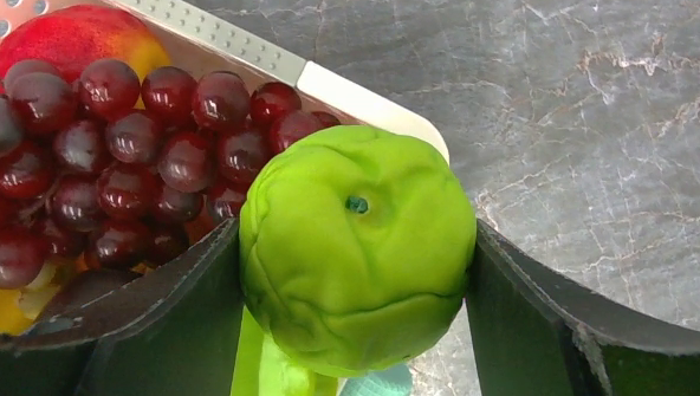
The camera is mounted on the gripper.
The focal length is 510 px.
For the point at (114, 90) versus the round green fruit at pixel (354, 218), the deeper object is the point at (114, 90).
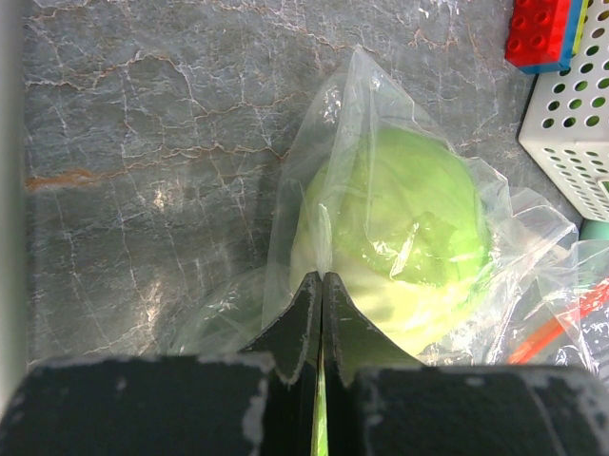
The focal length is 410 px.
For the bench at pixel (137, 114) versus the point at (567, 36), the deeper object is the point at (567, 36).
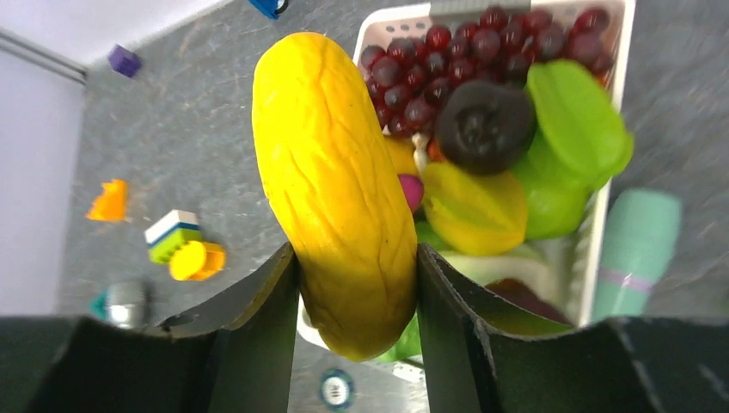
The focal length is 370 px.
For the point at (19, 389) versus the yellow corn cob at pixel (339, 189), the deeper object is the yellow corn cob at pixel (339, 189).
